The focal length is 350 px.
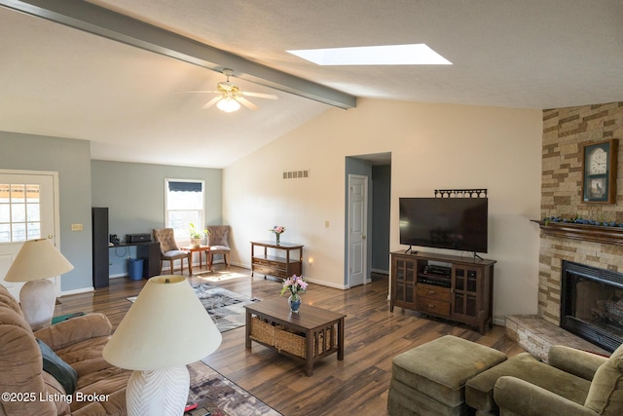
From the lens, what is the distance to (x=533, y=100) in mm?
3717

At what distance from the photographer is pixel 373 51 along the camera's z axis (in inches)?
132

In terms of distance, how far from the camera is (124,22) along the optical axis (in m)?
3.11

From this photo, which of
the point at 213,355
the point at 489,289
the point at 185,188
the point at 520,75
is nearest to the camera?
the point at 520,75

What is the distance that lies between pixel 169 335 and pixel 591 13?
237 cm

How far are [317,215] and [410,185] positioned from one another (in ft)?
6.63

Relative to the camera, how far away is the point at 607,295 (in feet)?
11.4

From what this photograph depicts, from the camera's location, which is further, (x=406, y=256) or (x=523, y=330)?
(x=406, y=256)

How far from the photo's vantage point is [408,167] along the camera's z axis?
5422 mm

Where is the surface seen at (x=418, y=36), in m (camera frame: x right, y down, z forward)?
(0.70, -1.12, 2.30)

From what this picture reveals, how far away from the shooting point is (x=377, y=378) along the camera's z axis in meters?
3.22

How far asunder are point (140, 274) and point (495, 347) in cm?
641

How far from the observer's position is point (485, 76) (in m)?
3.00

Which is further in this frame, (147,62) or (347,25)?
(147,62)

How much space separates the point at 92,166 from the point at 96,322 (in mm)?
5115

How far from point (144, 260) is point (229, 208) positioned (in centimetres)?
229

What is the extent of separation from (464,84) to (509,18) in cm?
164

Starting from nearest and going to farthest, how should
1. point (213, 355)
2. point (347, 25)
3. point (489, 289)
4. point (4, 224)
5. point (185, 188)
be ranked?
point (347, 25)
point (213, 355)
point (489, 289)
point (4, 224)
point (185, 188)

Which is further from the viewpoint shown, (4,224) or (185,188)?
(185,188)

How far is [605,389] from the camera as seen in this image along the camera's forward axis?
1.75 meters

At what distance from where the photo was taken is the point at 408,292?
4.96m

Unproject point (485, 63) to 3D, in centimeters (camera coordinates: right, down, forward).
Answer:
(131, -108, 265)

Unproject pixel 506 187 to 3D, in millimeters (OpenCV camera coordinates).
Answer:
(2493, -261, 4500)
